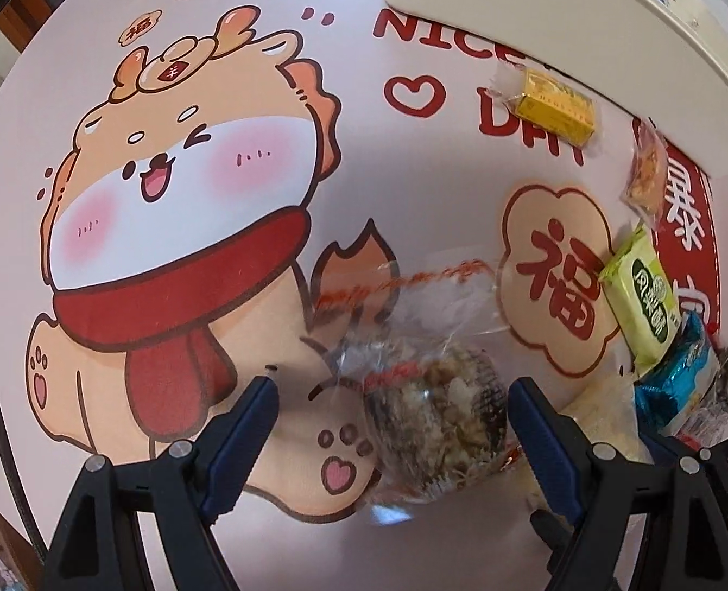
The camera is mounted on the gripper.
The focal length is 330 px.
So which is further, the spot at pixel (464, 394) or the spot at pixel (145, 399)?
the spot at pixel (145, 399)
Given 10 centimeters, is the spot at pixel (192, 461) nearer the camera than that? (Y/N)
Y
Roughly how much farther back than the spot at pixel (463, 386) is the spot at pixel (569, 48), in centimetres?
2.4 centimeters
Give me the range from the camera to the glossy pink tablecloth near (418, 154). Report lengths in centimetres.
13.4 centimeters
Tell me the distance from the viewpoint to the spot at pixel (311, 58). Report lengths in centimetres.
13.8 centimeters
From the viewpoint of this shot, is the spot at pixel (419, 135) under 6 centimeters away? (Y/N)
N
